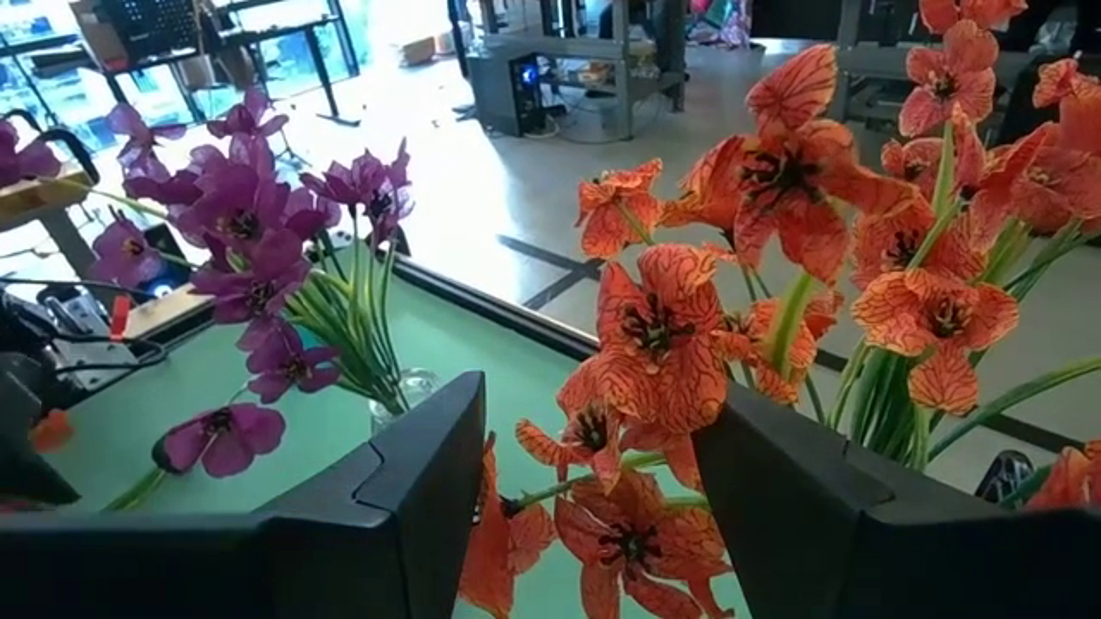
To make space for a caption beside the orange-red flower @ [659, 317], away from the magenta flower @ [234, 432], should the image be padded on the left or right edge?
Answer: right
Suppose a lens blur is added that grows stronger with distance from the camera. Which of the orange-red flower @ [659, 317] or the magenta flower @ [234, 432] would be more blurred?
Answer: the magenta flower
Assuming they are the same real size, which would fill less of this camera's frame, the orange flower @ [621, 188] or the orange-red flower @ [659, 317]?
Answer: the orange flower
Would the magenta flower @ [234, 432] be cut away before the middle if you cropped the photo bit by bit from its right side?
Answer: no
